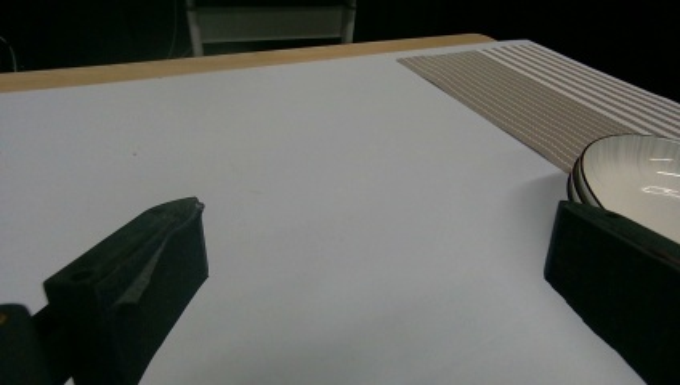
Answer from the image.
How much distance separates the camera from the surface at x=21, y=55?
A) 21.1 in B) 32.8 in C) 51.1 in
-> C
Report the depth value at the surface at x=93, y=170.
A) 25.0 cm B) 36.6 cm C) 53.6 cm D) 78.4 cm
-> A
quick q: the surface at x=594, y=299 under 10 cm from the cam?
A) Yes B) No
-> A
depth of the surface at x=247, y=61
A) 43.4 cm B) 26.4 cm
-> A
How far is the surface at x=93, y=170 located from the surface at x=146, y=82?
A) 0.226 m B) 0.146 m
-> B
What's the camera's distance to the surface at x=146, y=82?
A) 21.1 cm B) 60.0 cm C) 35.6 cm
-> C
